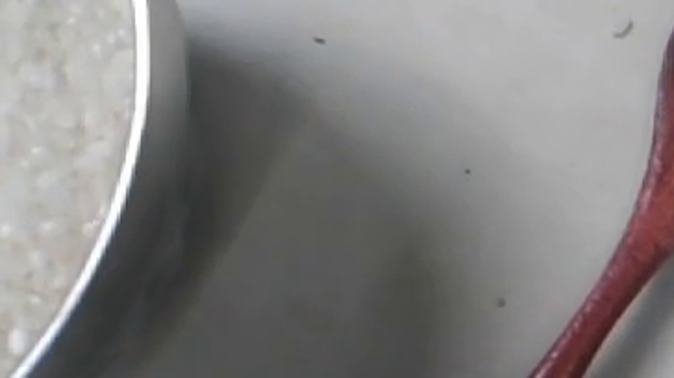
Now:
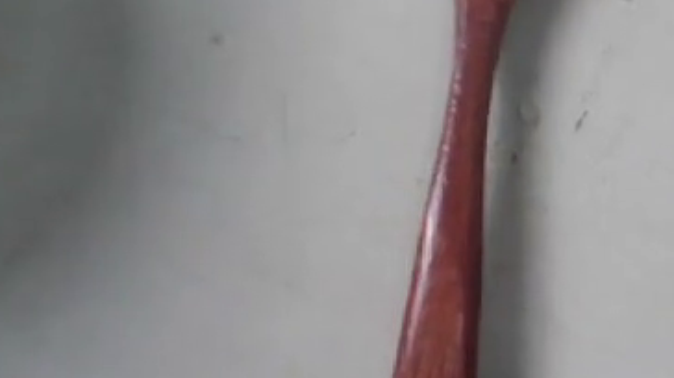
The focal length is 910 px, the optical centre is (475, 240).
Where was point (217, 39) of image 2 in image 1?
[498, 300]
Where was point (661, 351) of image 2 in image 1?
out of view
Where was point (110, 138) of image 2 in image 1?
out of view
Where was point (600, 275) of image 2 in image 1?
out of view
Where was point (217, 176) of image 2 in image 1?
out of view
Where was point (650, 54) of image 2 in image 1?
out of view
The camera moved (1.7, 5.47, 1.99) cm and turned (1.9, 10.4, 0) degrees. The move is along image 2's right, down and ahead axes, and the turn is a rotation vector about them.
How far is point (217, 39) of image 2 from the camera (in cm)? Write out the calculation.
Same point in image 1: (498, 300)
Lens distortion: small
Without the rotation = (498, 300) rotated by (-1.9, -10.4, 0) degrees = (331, 331)
Parallax in y = 331 - 39 = 292 px
Pixels from centre = 331 - 240 = 91 px
Depth = (focal length * move down - pixels from centre * move ahead) / parallax = (910 * 5.47 - 91 * 1.99) / 292 = (4977.7 - 181.09) / 292 = 4796.61 / 292 = 16.4 cm
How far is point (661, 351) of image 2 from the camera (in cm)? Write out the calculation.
Same point in image 1: out of view, so can't triangulate
Estimated depth: about 15.5 cm
